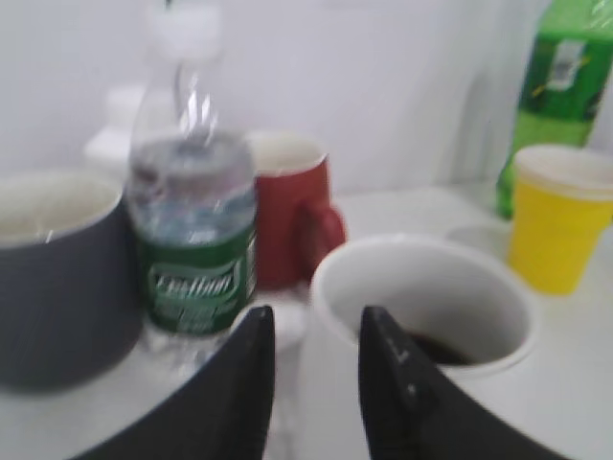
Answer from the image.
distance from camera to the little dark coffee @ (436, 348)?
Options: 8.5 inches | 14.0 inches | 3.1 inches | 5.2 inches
8.5 inches
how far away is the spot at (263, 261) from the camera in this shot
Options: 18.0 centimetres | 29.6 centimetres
29.6 centimetres
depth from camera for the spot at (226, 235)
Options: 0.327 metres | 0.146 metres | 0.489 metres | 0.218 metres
0.218 metres
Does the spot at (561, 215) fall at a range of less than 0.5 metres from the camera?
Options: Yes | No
Yes
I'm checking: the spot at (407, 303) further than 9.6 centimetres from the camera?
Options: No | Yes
Yes
